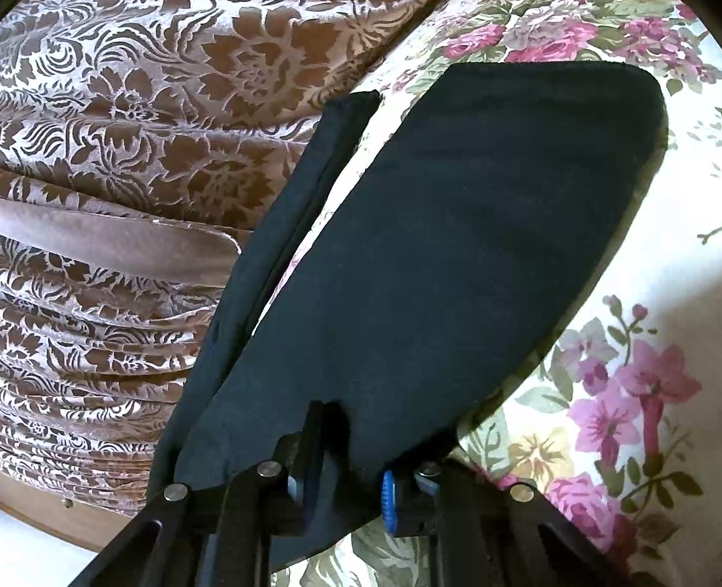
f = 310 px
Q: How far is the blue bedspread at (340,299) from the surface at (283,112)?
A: Can't see any blue bedspread
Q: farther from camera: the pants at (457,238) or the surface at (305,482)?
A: The pants at (457,238)
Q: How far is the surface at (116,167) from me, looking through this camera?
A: 31.0 cm
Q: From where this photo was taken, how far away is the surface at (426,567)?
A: 6.1 cm
